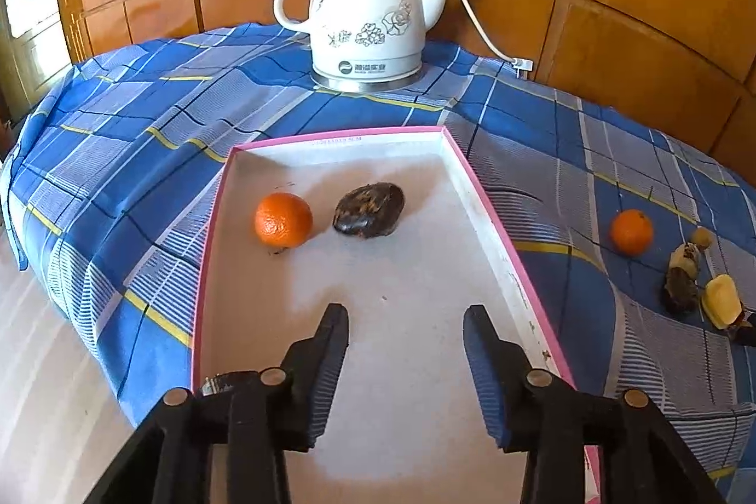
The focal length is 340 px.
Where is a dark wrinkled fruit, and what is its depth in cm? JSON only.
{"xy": [368, 211], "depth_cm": 21.2}
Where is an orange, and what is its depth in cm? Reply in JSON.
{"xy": [283, 216], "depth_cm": 19.9}
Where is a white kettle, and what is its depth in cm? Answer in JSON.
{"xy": [371, 16], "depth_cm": 32.3}
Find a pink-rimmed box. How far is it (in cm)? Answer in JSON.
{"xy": [405, 471], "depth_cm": 13.6}
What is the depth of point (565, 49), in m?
0.445
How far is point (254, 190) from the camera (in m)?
0.256
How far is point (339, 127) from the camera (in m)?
0.329
